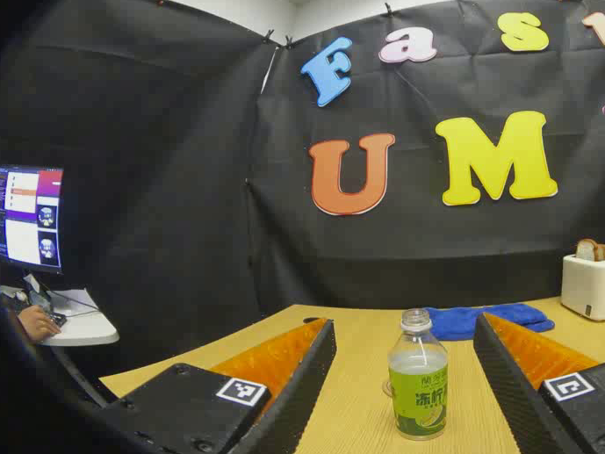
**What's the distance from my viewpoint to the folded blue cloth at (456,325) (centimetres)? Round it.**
50

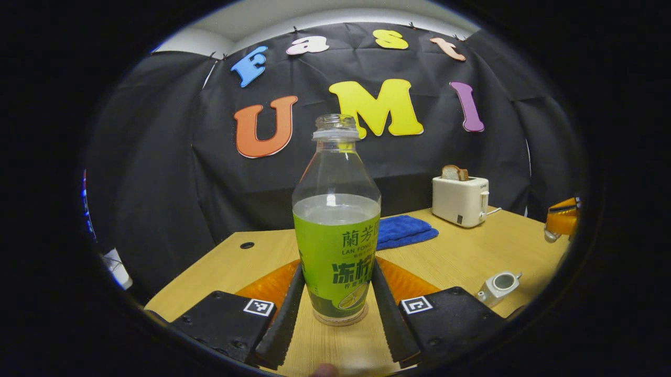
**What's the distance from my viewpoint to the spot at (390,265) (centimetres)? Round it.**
12

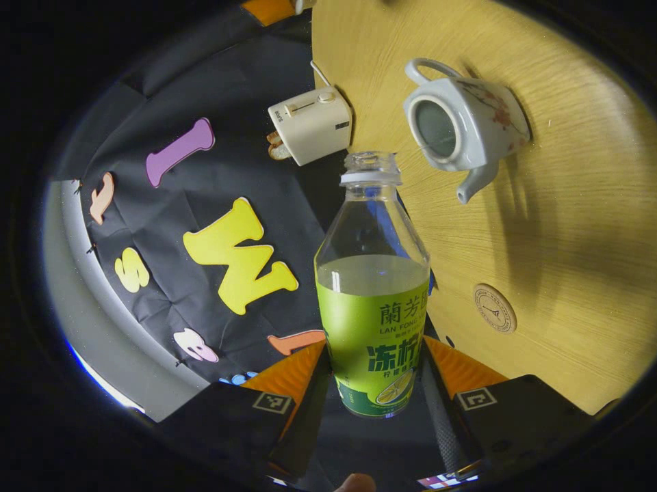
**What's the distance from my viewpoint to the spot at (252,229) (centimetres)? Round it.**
60

